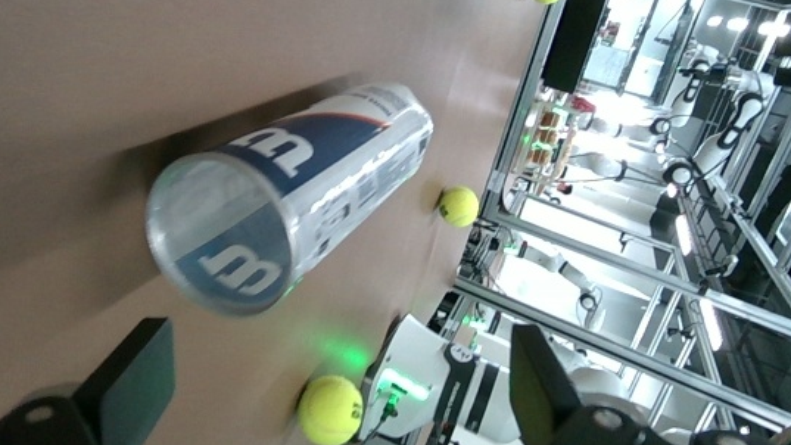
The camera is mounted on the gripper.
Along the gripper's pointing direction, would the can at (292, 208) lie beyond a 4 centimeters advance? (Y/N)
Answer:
Y
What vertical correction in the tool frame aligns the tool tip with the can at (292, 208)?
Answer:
up: 2.6 centimeters
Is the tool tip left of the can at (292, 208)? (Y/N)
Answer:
N
